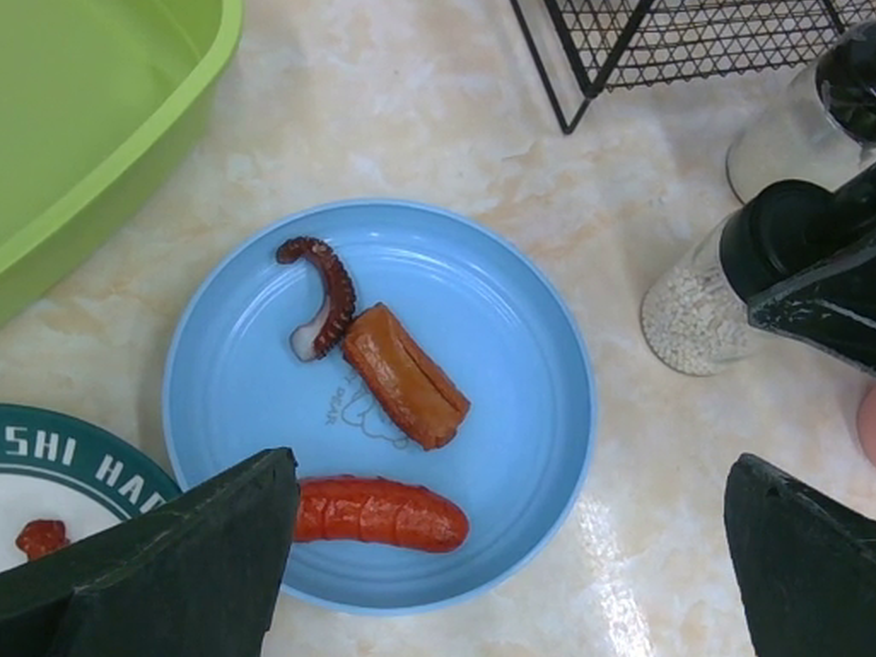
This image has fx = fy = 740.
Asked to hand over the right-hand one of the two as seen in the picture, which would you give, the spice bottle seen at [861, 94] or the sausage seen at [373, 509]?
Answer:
The spice bottle.
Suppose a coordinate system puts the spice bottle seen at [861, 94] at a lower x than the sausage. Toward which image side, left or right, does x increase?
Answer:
Left.
